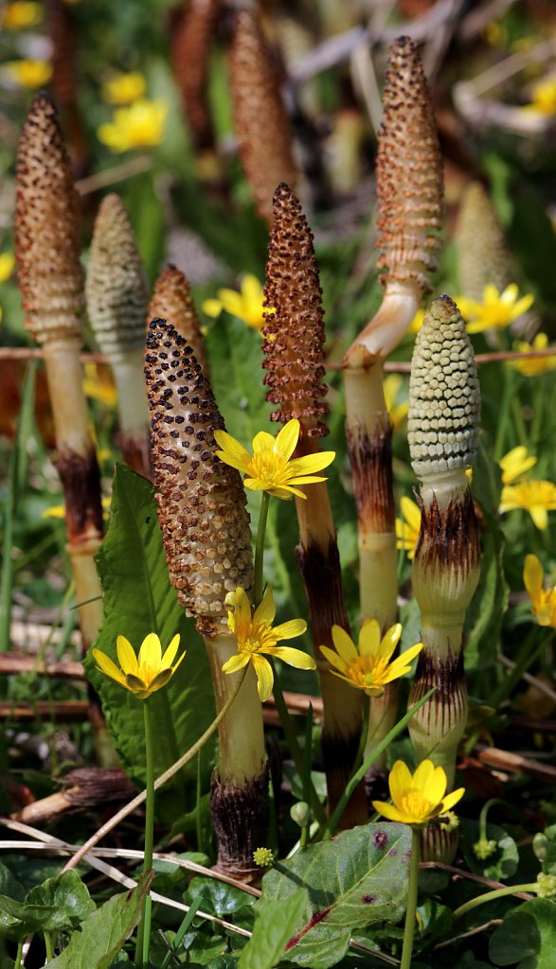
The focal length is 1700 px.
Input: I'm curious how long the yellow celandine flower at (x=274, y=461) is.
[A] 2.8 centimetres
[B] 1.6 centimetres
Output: [A]
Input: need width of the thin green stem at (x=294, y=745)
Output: 0.2 centimetres
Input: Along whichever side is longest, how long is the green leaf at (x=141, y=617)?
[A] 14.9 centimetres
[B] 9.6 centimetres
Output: [B]
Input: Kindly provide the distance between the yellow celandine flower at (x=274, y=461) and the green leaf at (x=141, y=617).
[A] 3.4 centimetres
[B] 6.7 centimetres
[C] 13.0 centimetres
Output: [B]
